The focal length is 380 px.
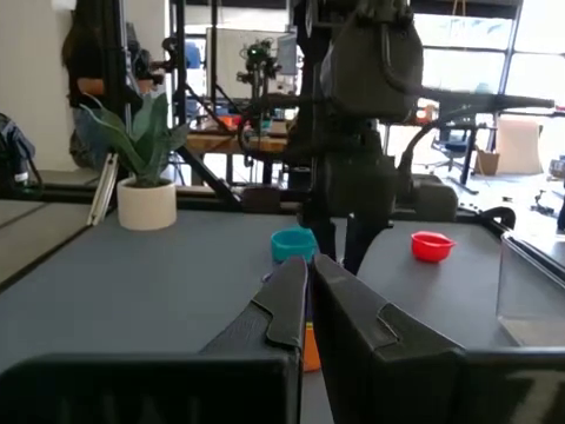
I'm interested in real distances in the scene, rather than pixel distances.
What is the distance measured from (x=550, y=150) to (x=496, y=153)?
60.2cm

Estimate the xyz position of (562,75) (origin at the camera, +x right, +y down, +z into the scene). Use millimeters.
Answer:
(3167, -1540, 4280)

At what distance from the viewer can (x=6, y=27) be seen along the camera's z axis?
366.6 cm

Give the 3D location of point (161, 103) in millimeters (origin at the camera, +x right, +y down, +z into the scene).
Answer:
(-188, -170, 590)

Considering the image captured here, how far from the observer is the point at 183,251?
57.6 cm

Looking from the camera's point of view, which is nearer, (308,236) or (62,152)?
(308,236)

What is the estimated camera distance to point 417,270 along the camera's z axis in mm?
549

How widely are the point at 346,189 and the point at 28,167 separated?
2.558ft

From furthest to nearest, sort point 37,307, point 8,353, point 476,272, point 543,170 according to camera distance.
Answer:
point 543,170
point 476,272
point 37,307
point 8,353

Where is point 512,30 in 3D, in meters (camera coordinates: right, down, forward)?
(2.530, -1.999, 4.150)

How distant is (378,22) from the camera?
8.83 inches

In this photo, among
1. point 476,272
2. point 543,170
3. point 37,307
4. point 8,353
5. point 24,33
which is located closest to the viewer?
point 8,353

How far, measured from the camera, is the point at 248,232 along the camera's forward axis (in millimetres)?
666

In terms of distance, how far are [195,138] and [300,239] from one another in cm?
149.9

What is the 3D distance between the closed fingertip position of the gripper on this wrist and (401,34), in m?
0.181

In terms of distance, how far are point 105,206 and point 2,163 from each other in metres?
0.240

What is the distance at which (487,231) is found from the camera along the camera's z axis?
72.7cm

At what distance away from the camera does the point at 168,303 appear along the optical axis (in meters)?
0.434

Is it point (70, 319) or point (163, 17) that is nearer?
point (70, 319)

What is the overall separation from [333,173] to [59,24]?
174.96 inches

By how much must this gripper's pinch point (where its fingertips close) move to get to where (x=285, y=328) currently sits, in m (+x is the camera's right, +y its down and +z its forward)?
(-0.010, 0.002, -0.045)

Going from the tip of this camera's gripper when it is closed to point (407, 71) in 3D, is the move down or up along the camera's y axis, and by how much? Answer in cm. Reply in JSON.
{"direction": "up", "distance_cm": 10.3}

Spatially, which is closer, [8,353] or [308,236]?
[8,353]

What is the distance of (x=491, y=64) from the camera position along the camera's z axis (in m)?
4.279

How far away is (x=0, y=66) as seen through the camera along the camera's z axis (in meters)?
3.769

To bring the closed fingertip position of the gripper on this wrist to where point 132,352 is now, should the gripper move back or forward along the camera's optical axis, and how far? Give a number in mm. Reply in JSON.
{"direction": "forward", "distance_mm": 235}

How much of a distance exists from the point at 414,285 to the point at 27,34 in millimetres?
4552
